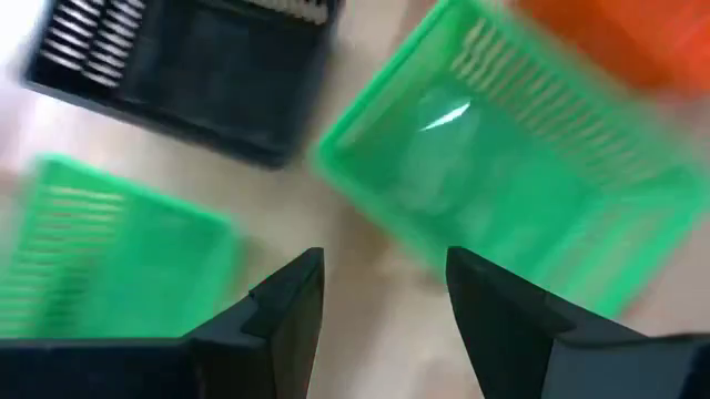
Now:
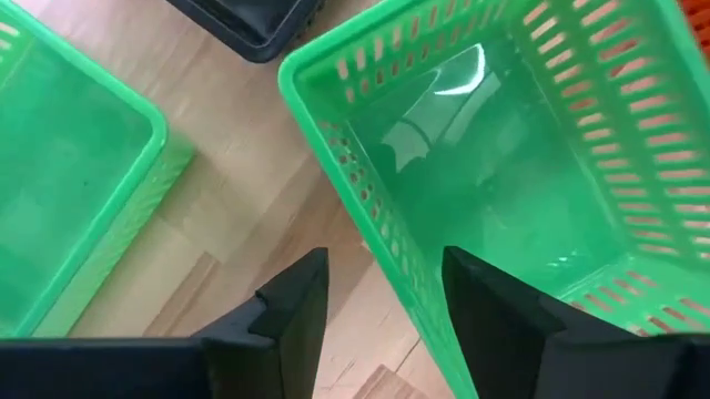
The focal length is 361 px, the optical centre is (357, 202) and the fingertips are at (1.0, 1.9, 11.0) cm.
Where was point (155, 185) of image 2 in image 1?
[228, 269]
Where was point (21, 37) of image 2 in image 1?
[125, 199]
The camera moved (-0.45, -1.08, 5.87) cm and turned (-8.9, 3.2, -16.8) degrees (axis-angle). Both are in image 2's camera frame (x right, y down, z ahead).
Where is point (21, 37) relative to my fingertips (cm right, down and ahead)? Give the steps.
Match in image 1: (125, 199)
Lens distortion: small
Corrected for the turn = (125, 199) rotated by (8.9, -3.2, 16.8) degrees = (108, 67)
Disparity in x = 108 − 21 = 87 px
Pixels from centre = 108 − 357 = -249 px
Depth = (focal length × move right − pixels from centre × move ahead) / disparity = (361 × (-0.45) − (-249) × 5.87) / 87 = (-162.45 − (-1461.63)) / 87 = 1299.18 / 87 = 14.9 cm
Right of the camera ≈ -14.0 cm
Down from the camera ≈ -6.9 cm
From the fingertips = (right, down, depth) − fingertips = (-14.0, -6.9, 14.9) − (1.0, 1.9, 11.0) = (-15.0, -8.8, 3.9) cm
Between the fingers? no
